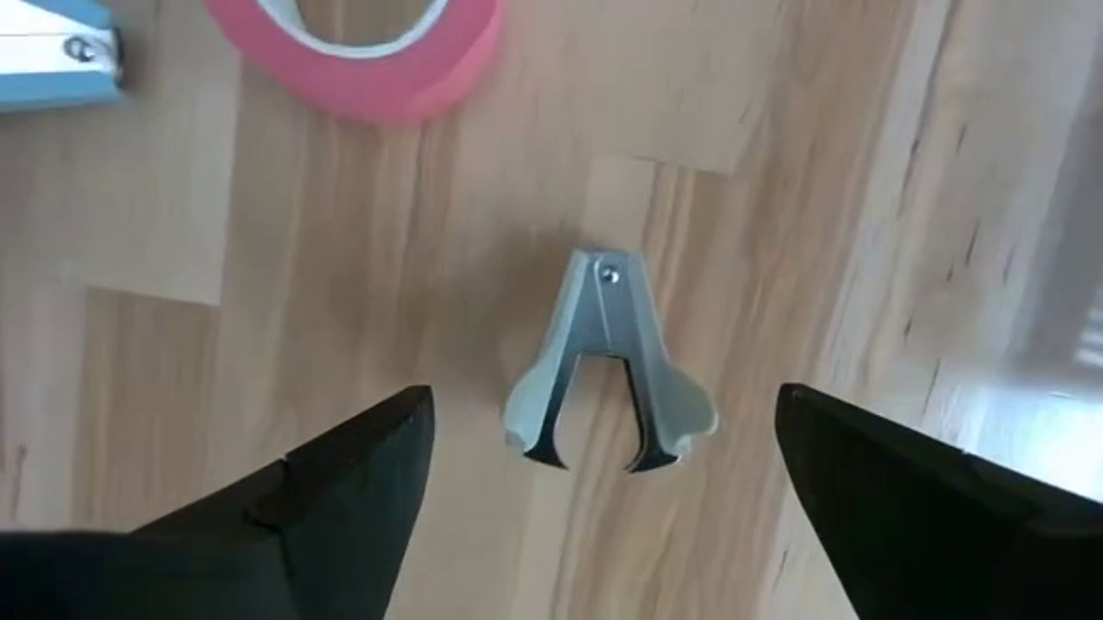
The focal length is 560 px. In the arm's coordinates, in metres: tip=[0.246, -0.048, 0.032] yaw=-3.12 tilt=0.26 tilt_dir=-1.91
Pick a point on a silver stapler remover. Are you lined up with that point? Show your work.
Silver stapler remover: at (605, 324)
Where the gripper would land: (583, 355)
Gap right in the picture ~ 0.003 m
Gap up in the picture ~ 0.011 m
Picture right, in the arm's axes = (cos(yaw), sin(yaw)) = (cos(-3.12), sin(-3.12)) = (-1.000, -0.022)
Picture up, in the arm's axes = (-sin(yaw), cos(yaw)) = (0.022, -1.000)
Move = gap right * picture right + gap up * picture up = 0.003 * (-1.000, -0.022) + 0.011 * (0.022, -1.000) = (-0.003, -0.011) m
Target = tip + move = (0.246, -0.048) + (-0.003, -0.011) = (0.243, -0.059) m
Distance to move = sqrt((-0.003)**2 + (-0.011)**2) = 0.011 m
Lined up (within 0.02 m)? 0.011 < 0.02, so yes
